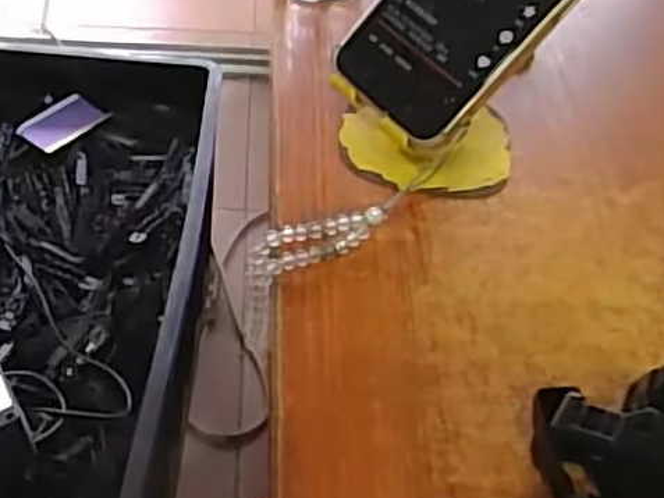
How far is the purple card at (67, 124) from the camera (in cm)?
99.7
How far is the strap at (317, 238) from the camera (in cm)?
40.5
